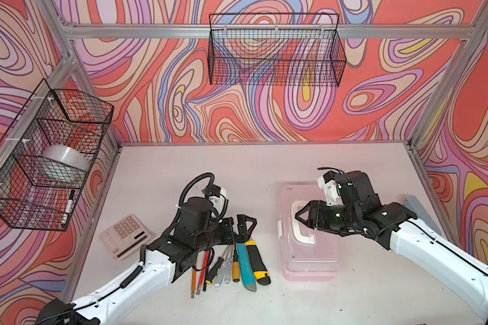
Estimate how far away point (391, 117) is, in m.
1.202
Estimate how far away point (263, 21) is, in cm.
93.3
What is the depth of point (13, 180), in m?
0.696
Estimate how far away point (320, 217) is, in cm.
72.3
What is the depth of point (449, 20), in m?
0.928
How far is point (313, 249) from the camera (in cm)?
82.7
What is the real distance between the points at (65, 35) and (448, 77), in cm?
120.3
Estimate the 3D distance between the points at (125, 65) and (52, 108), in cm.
29.0
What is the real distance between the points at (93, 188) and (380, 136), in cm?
111.5
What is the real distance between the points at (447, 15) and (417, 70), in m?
0.179
